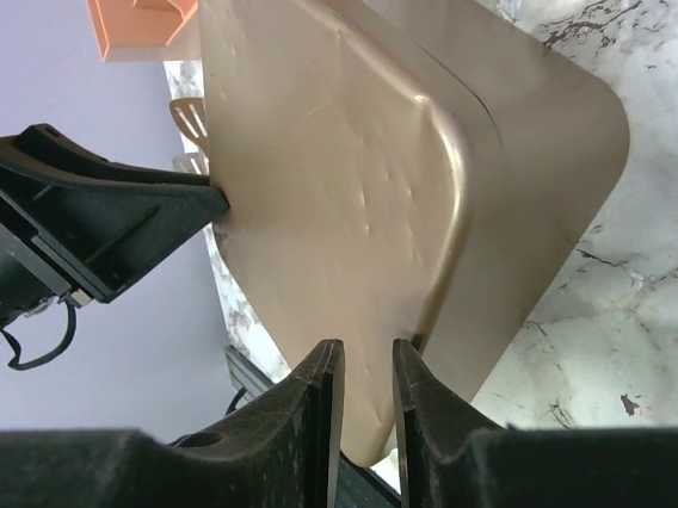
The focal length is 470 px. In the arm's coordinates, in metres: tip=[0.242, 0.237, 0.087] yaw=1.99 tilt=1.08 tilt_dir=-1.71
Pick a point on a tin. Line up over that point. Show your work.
Tin: pixel (334, 179)
Spot straight below the gripper: (394, 342)
Gap right in the picture ~ -0.028 m
Gap up in the picture ~ 0.050 m
Picture right, in the arm's axes = (cos(yaw), sin(yaw)) = (cos(1.99), sin(1.99)) = (-0.407, 0.913)
Picture up, in the arm's axes = (-sin(yaw), cos(yaw)) = (-0.913, -0.407)
Move = gap right * picture right + gap up * picture up = -0.028 * (-0.407, 0.913) + 0.050 * (-0.913, -0.407) = (-0.034, -0.046) m
New position = tip + move = (0.242, 0.237) + (-0.034, -0.046) = (0.208, 0.191) m
Distance to move = sqrt((-0.034)**2 + (-0.046)**2) = 0.057 m
Lined up to begin with (within 0.02 m)? 0.057 >= 0.02, so no
